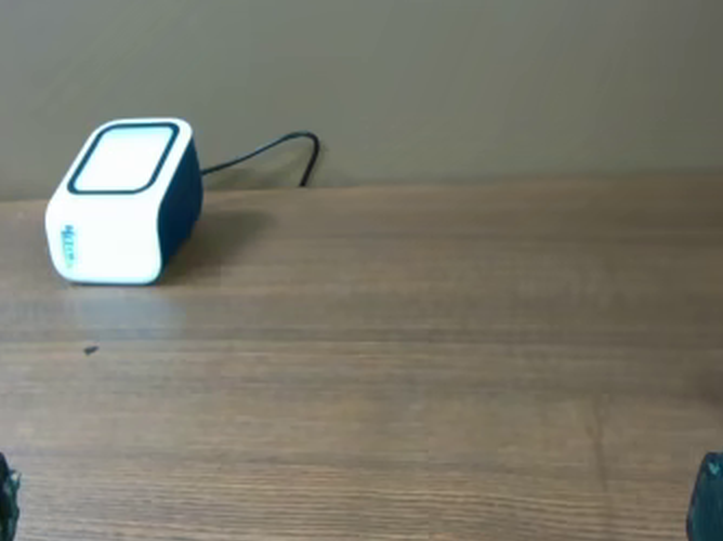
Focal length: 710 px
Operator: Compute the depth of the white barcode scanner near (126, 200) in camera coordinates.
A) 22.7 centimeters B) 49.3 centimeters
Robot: B) 49.3 centimeters
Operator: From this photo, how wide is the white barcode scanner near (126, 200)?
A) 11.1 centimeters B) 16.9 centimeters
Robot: A) 11.1 centimeters
